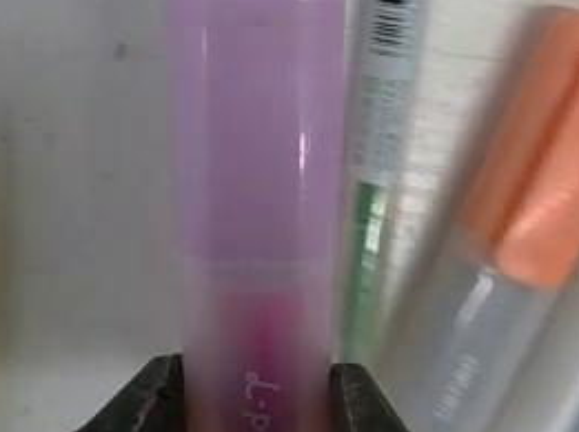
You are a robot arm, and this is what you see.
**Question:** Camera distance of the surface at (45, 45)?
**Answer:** 0.144 m

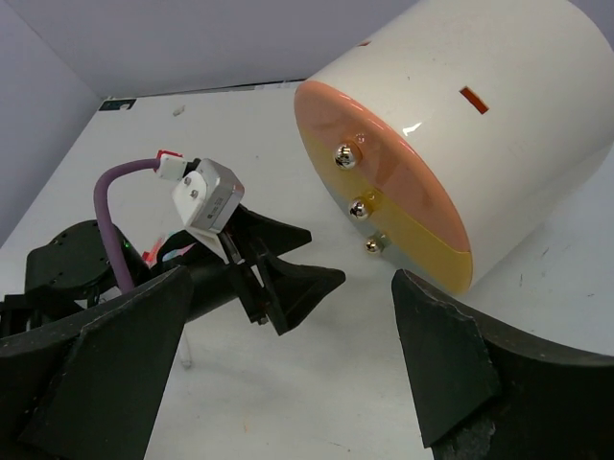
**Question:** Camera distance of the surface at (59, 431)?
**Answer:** 0.071 m

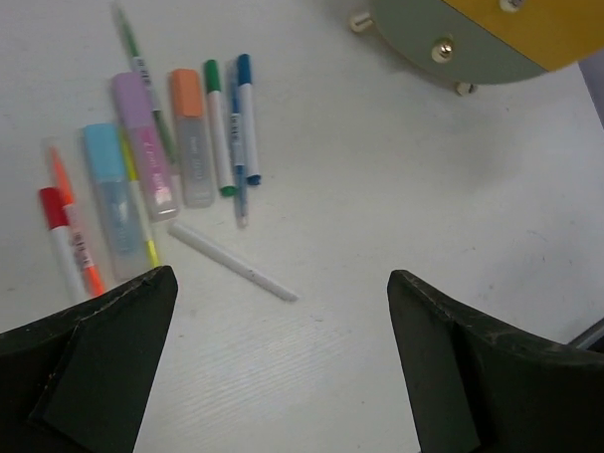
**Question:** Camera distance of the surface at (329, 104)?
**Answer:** 0.401 m

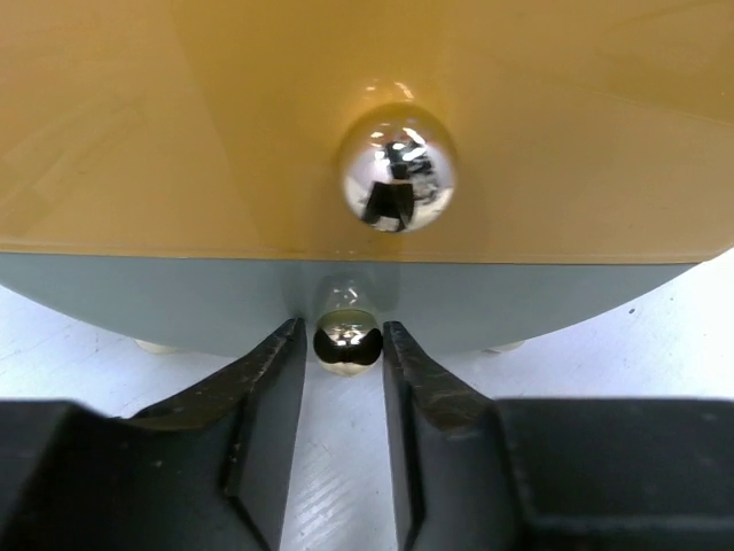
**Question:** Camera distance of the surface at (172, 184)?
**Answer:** 0.105 m

